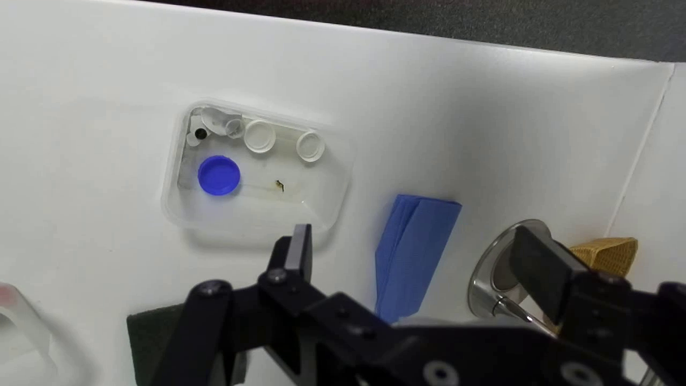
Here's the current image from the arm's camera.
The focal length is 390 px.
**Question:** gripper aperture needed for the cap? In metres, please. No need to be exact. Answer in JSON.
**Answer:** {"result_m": 0.04}

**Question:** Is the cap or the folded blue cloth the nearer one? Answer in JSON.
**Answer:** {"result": "cap"}

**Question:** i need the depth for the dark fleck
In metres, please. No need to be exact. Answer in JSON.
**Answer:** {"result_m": 0.42}

